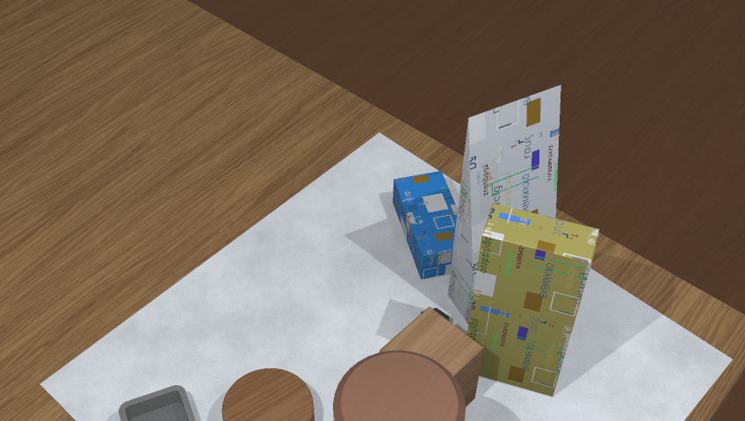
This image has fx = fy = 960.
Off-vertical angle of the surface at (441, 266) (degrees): 0
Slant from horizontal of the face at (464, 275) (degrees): 90
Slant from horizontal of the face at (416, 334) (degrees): 0
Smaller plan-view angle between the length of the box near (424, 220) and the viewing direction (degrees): 15
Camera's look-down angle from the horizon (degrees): 48
